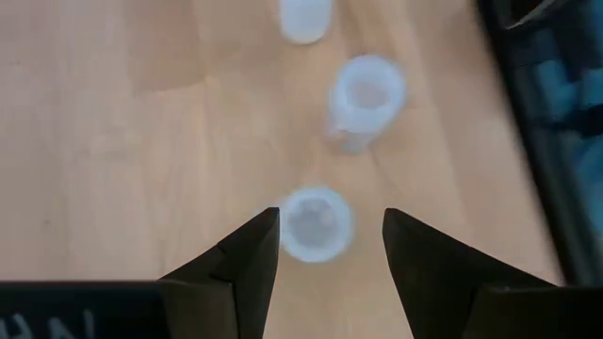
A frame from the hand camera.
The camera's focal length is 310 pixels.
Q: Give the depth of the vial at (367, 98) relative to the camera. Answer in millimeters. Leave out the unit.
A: 132
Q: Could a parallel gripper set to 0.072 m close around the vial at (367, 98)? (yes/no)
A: yes
